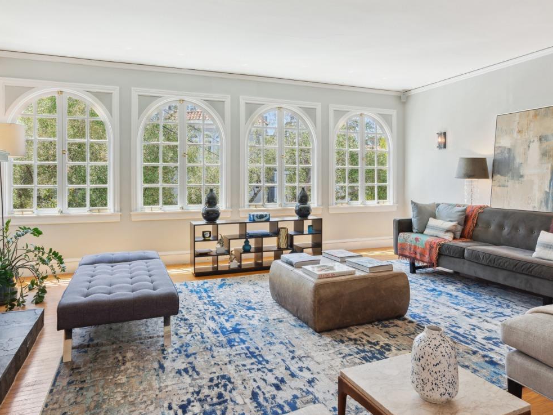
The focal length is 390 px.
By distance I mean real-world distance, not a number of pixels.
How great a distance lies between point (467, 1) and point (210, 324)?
3.54 m

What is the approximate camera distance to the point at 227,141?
568 cm

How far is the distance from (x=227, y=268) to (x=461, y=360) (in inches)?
125

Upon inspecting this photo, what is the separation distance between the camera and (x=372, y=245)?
6646mm

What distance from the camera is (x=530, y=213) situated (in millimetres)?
4312

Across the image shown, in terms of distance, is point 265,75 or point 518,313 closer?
point 518,313

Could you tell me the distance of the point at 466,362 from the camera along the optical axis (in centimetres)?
240

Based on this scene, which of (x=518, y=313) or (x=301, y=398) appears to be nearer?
(x=301, y=398)

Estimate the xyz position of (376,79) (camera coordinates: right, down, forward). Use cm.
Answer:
(154, -197, 603)

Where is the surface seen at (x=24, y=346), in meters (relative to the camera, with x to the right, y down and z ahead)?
(-1.62, 0.89, 2.48)

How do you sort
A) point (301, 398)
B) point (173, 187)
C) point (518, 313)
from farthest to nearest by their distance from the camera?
point (173, 187) > point (518, 313) > point (301, 398)

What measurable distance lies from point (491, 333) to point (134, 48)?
4605mm

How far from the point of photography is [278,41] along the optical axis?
4.41 metres

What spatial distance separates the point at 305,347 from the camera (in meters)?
2.63

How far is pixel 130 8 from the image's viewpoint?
3556 mm

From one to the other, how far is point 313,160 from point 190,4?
130 inches

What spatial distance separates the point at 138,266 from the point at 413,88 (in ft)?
17.9

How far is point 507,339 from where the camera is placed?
75.0 inches

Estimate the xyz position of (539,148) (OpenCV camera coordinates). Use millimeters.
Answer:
(3169, -703, 4720)

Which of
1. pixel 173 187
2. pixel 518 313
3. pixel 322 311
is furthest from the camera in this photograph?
pixel 173 187

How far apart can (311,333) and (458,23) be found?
3.35 metres

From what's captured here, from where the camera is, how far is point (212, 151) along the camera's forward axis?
5670 mm

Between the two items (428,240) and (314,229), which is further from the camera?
(314,229)
